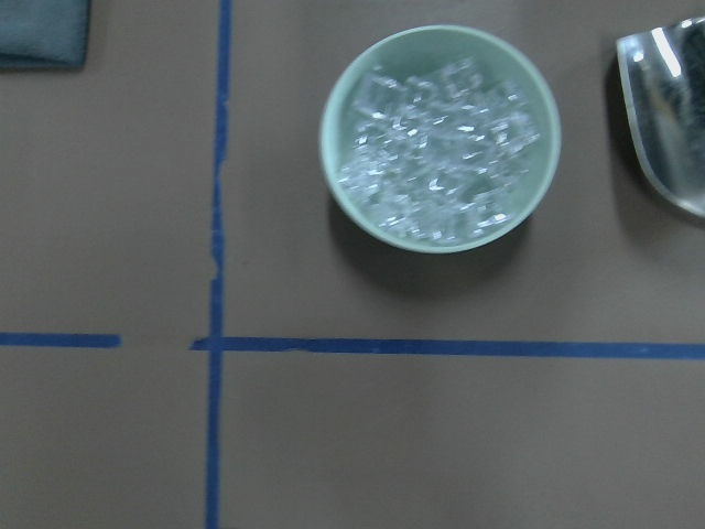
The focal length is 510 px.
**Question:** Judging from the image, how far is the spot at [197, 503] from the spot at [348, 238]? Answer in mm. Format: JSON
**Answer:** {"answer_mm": 210}

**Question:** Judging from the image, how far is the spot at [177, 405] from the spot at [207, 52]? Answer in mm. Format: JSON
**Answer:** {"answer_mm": 259}

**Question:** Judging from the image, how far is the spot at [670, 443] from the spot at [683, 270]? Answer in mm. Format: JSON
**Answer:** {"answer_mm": 109}

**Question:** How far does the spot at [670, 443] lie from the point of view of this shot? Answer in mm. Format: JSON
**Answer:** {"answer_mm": 317}

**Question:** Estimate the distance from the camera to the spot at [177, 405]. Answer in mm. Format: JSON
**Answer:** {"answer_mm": 358}

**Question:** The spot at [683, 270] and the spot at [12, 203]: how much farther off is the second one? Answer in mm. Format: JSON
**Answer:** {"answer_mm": 64}

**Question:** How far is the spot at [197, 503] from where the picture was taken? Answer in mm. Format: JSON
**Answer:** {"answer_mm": 350}

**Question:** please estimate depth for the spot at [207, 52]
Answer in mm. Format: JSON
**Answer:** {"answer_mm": 381}

